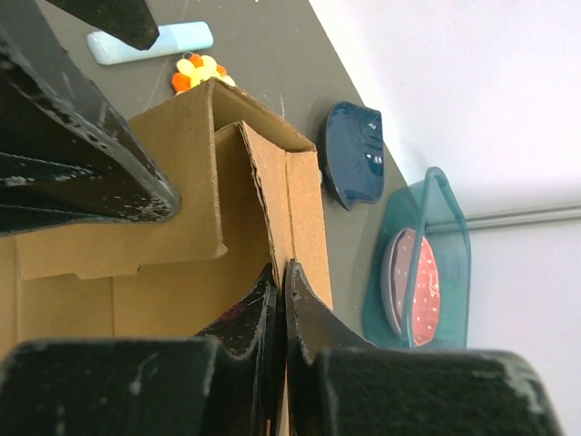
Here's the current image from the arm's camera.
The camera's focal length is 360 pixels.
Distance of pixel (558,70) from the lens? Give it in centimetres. Estimated at 49.9 cm.
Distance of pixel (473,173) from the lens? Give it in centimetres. Estimated at 68.7 cm.
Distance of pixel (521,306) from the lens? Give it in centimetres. Estimated at 61.3 cm.
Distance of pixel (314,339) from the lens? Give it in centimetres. Estimated at 7.4 cm.
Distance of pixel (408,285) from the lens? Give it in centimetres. Estimated at 46.8 cm.
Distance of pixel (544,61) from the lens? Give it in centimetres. Estimated at 49.7 cm.
